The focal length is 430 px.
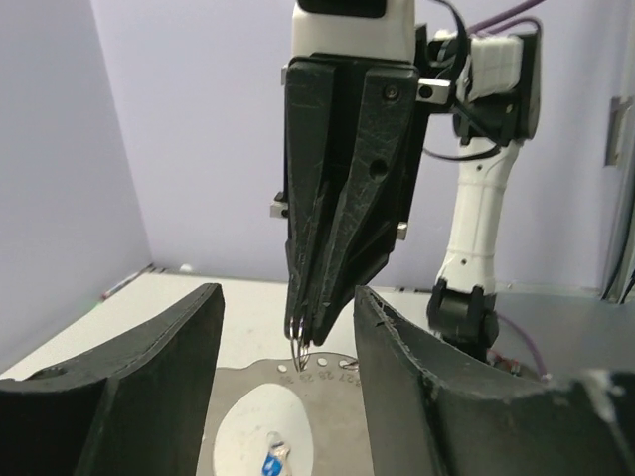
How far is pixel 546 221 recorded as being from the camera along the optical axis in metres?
0.805

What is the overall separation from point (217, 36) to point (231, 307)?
54.8 centimetres

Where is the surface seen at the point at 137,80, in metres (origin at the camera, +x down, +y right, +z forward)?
(-0.353, -0.404, 0.952)

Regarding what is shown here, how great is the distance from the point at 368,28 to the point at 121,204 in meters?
0.975

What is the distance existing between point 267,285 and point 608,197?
0.665 metres

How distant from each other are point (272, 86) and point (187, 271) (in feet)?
1.675

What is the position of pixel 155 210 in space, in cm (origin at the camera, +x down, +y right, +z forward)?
(-7.0, -41.1, 107.6)

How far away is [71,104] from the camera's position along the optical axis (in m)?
0.875

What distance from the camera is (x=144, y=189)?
41.85 inches

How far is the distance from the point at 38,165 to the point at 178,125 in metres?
0.296

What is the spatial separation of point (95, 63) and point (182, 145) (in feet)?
0.833

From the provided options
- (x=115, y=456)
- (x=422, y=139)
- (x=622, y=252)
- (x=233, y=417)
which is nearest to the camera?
(x=115, y=456)

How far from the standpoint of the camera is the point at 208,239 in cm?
105.9

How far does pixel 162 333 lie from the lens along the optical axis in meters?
0.096

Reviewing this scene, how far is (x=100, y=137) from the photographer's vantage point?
957mm

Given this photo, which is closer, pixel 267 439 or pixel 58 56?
pixel 267 439

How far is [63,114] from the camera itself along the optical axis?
2.808ft

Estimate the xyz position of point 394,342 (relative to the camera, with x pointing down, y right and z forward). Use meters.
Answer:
(0.022, 0.016, 0.093)

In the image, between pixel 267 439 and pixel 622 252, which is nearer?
pixel 267 439

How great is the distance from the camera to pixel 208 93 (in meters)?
0.913

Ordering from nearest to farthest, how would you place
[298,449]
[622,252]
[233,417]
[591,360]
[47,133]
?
[298,449] < [233,417] < [591,360] < [622,252] < [47,133]

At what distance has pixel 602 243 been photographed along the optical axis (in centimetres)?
78.7

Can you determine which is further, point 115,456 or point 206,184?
point 206,184
